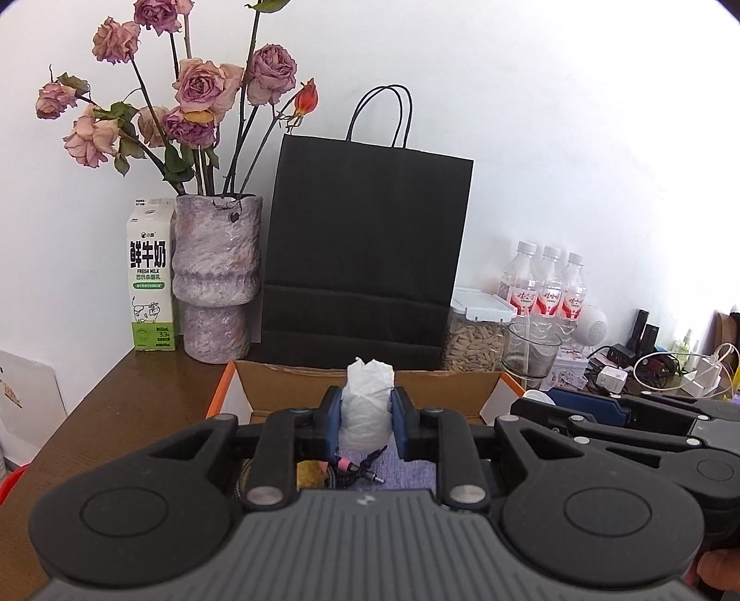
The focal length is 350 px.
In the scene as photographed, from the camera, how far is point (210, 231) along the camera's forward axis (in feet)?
1.307

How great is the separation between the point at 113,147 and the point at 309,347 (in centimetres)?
38.3

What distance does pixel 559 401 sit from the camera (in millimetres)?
187

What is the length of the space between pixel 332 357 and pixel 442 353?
16.6cm

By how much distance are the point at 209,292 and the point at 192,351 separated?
11.2cm

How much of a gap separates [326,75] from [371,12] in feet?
0.488

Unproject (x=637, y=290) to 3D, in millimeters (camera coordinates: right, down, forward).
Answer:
(639, -47, 633)

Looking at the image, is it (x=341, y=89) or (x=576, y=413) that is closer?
(x=576, y=413)

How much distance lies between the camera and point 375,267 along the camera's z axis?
0.451m

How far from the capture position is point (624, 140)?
51.8 centimetres

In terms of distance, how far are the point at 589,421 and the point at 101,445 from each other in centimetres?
42.0

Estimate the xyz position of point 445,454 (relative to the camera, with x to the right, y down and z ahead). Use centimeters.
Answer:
(1.9, 3.4, 7.5)

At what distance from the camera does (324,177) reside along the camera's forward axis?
1.361ft

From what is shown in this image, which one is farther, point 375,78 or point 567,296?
point 567,296

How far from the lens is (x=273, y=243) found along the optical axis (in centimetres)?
42.9

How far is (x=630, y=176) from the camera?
0.545 m

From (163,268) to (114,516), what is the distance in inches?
18.91

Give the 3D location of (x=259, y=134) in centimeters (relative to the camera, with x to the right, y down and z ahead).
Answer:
(-16.6, -27.0, 46.5)

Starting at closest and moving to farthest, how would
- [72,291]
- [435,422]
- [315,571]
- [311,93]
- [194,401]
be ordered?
[315,571] → [435,422] → [311,93] → [194,401] → [72,291]

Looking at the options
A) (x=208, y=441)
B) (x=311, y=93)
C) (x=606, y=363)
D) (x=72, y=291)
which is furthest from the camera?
(x=606, y=363)

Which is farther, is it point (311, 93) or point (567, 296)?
point (567, 296)

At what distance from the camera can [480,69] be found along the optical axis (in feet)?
1.523

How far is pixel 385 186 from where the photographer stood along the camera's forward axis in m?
0.422
